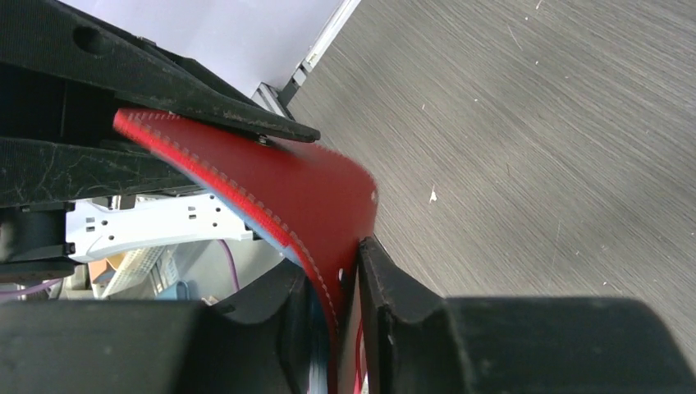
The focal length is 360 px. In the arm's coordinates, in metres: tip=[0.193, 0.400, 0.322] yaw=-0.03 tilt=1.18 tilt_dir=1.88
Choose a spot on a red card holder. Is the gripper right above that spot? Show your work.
Red card holder: pixel (295, 186)
Going straight down, the gripper lands at: (514, 258)
Offset right in the picture ≈ 0.014 m, after correcting for the viewing angle (in raw pixels, the point is left of the landing spot)
Offset up in the picture ≈ 0.015 m
Picture right, in the arm's axes = (cos(yaw), sin(yaw)) = (cos(-0.03), sin(-0.03)) = (1.000, -0.030)
Picture up, in the arm's axes = (-sin(yaw), cos(yaw)) = (0.030, 1.000)
Move = offset right * picture right + offset up * picture up = 0.014 * (1.000, -0.030) + 0.015 * (0.030, 1.000) = (0.014, 0.015) m
Target = tip + move = (0.193, 0.400) + (0.014, 0.015) = (0.207, 0.415) m
Length of the move = sqrt(0.014^2 + 0.015^2) = 0.021 m
Lined up (within 0.02 m)? 0.021 >= 0.02, so no
